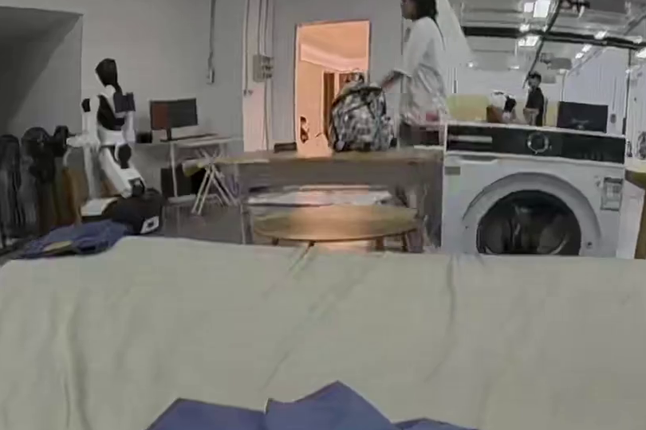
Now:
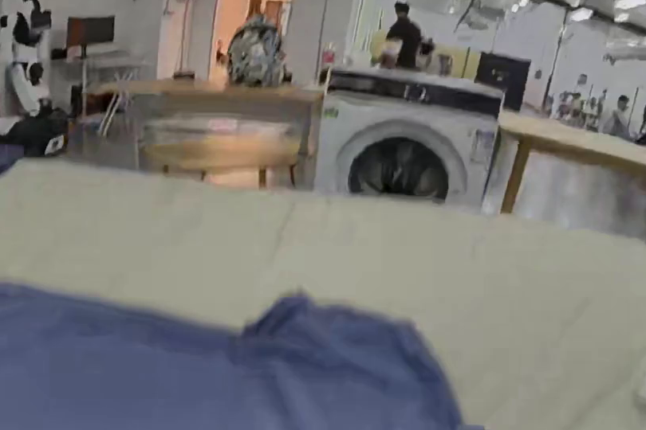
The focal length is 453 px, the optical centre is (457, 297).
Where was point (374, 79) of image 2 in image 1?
[494, 132]
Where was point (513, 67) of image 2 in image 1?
[592, 113]
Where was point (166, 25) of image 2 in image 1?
[247, 104]
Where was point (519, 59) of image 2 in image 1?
[597, 104]
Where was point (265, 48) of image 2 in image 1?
[370, 111]
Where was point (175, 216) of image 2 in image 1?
[318, 288]
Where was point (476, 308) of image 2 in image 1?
out of view
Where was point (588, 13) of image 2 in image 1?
out of view
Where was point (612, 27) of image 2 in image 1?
out of view
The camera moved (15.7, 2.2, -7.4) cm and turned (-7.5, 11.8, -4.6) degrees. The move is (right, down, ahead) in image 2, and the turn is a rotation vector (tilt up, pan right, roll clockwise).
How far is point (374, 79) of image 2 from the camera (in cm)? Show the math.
Same point in image 1: (494, 132)
Lens distortion: too large to triangulate
Depth ~ 134.6 cm
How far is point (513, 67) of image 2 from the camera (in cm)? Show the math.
Same point in image 1: (592, 113)
Lens distortion: too large to triangulate
Depth ~ 726.1 cm
